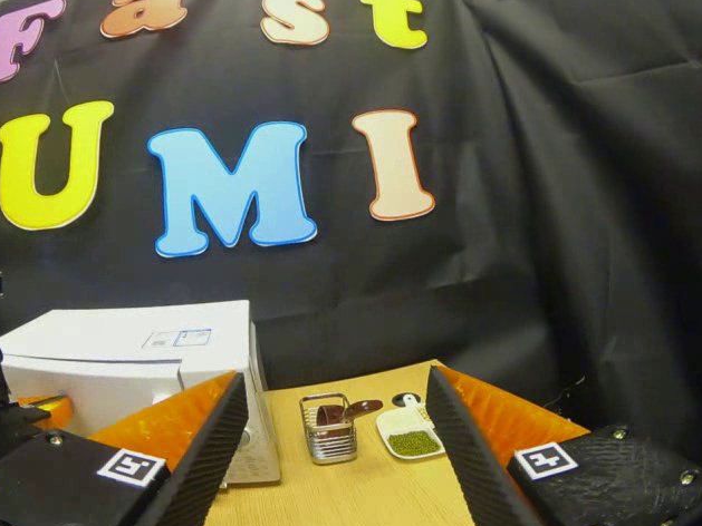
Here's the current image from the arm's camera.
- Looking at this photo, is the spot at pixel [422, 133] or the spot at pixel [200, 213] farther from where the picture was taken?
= spot at pixel [422, 133]
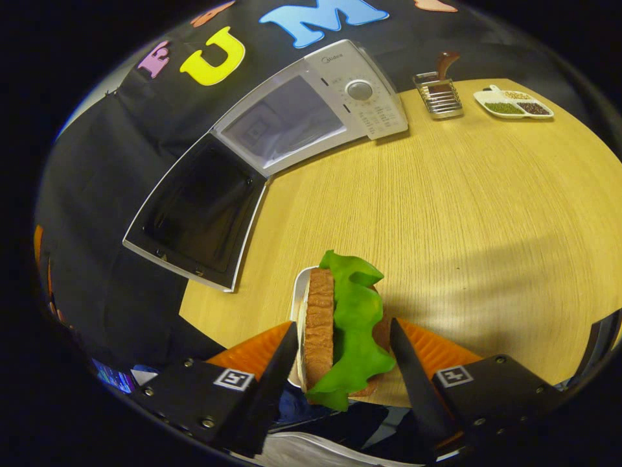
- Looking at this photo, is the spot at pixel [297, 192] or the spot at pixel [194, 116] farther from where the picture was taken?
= spot at pixel [194, 116]
